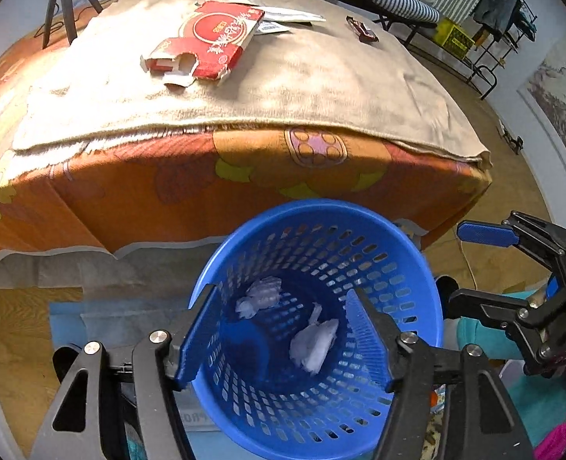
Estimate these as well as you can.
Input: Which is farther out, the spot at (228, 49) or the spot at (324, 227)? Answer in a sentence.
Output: I'd go with the spot at (324, 227).
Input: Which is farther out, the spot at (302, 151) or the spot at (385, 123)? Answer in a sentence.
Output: I'd go with the spot at (385, 123).
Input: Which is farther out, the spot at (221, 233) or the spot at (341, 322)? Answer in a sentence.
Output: I'd go with the spot at (341, 322).
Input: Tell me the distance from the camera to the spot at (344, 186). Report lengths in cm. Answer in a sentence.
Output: It's roughly 23.9 cm from the lens.
